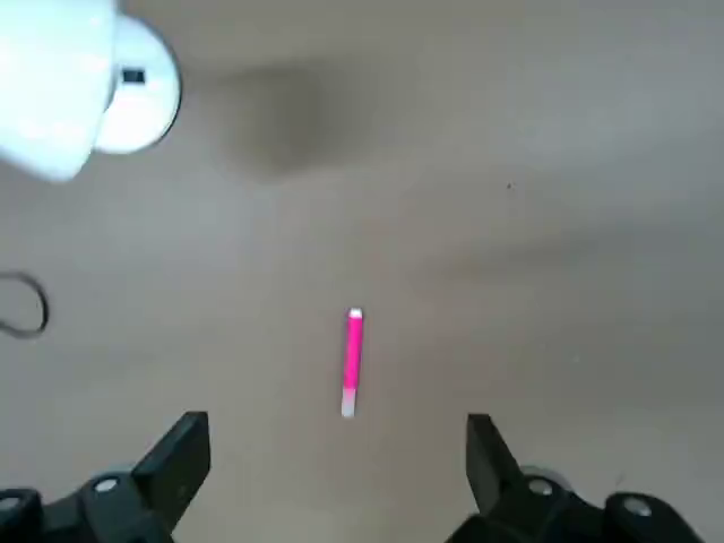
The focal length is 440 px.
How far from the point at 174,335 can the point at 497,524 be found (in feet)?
1.695

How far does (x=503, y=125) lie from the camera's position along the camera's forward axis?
47.5 centimetres

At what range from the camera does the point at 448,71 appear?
0.466 meters

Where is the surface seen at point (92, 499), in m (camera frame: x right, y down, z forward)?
(-0.058, 0.047, 0.093)

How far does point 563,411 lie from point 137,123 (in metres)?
0.595

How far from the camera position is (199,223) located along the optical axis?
503mm

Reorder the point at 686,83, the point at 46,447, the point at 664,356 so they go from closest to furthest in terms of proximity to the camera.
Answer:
the point at 686,83
the point at 664,356
the point at 46,447

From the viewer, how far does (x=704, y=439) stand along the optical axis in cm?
53.8

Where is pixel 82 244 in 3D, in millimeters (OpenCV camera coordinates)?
(-331, -39, 511)

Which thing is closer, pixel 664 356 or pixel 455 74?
pixel 455 74

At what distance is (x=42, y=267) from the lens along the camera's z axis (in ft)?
1.698

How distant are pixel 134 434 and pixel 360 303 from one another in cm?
33.7

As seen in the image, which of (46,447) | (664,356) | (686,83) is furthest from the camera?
(46,447)

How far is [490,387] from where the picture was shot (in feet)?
1.740

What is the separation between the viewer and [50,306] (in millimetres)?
526

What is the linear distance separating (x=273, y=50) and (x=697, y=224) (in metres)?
0.508

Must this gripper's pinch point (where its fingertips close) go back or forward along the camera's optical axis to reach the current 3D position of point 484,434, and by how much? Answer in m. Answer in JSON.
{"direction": "back", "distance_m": 0.035}

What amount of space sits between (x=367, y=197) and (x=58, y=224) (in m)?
0.362

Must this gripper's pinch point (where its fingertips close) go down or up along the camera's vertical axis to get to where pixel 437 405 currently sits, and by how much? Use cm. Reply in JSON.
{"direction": "down", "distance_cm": 10.6}

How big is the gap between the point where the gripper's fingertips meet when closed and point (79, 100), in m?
0.189

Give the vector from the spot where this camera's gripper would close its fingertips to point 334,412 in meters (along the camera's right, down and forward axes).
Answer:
(-0.029, 0.115, 0.385)

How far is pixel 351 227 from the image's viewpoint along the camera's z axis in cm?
49.9

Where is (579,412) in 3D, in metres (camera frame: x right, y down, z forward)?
(0.264, 0.165, 0.535)

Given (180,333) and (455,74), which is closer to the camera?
(455,74)

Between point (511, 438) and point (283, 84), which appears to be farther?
point (511, 438)

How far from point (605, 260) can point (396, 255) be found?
0.788 ft

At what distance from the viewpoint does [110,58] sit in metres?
0.205
